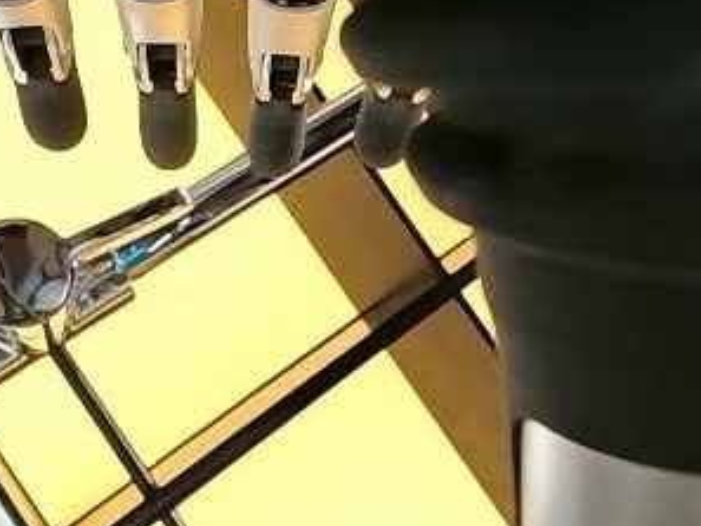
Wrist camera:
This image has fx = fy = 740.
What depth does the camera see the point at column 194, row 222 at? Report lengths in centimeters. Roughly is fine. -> 39cm
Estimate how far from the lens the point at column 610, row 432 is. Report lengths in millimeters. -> 70mm
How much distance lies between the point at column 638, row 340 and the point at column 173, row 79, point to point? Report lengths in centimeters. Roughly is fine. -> 14cm
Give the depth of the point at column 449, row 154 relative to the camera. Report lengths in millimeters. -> 67mm
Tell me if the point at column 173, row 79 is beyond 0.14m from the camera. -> yes
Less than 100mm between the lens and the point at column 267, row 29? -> no
